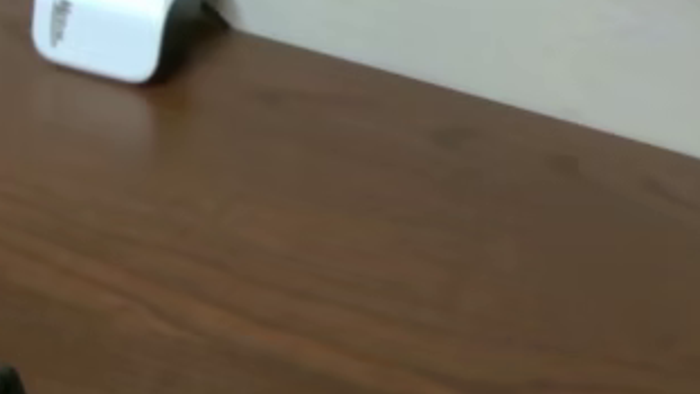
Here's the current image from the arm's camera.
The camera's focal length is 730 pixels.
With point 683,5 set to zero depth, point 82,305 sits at -20 centimetres.
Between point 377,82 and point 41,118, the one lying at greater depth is point 377,82.
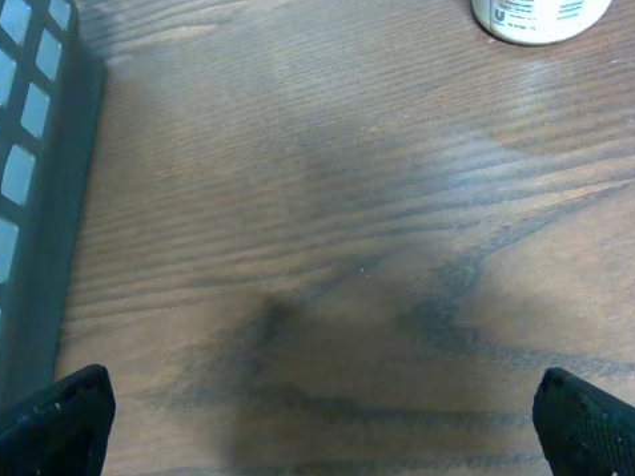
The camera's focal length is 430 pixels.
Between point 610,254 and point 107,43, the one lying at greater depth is point 107,43.
